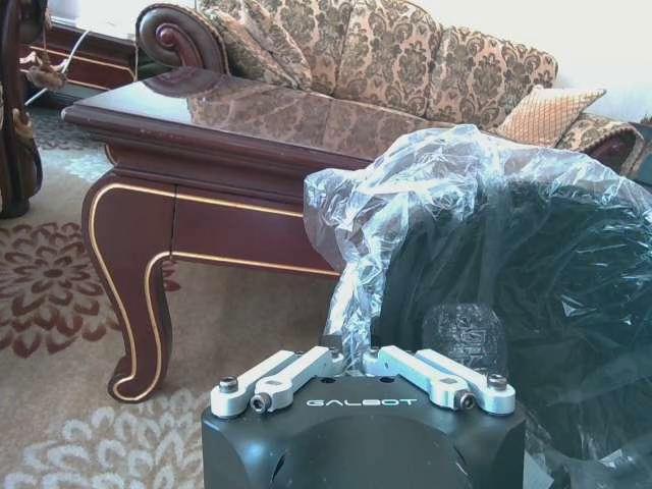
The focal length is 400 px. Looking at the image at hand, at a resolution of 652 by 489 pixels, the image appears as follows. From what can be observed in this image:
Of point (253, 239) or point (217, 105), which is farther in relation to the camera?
point (217, 105)

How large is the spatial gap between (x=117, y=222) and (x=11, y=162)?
2.446 ft

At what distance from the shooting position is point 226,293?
1029 millimetres

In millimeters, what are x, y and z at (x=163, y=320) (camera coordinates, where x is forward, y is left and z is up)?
(637, 260, -113)

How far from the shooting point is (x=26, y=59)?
122.9 cm

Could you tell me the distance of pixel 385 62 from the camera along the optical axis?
2.06m

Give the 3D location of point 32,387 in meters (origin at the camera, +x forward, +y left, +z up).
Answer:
(0.664, 0.493, -0.231)

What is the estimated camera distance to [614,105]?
8.752ft

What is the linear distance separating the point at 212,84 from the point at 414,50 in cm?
152.2

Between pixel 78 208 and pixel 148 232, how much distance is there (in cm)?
87.5

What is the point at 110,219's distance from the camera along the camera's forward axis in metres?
0.53

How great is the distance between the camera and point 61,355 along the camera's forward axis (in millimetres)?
737

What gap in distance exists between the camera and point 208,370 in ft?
2.59

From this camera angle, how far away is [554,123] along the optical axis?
1934 millimetres

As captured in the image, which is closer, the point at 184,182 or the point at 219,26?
the point at 184,182

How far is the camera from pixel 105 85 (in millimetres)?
1506

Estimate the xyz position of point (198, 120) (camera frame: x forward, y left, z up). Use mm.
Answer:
(508, 164, 164)

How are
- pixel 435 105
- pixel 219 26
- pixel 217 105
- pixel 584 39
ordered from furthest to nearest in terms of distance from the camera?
1. pixel 584 39
2. pixel 435 105
3. pixel 219 26
4. pixel 217 105

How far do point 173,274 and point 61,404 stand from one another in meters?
0.44

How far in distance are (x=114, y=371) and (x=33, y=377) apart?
0.14m

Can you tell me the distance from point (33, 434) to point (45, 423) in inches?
0.82

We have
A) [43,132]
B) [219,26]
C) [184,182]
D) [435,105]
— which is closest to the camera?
[184,182]

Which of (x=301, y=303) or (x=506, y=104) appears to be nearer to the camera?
(x=301, y=303)
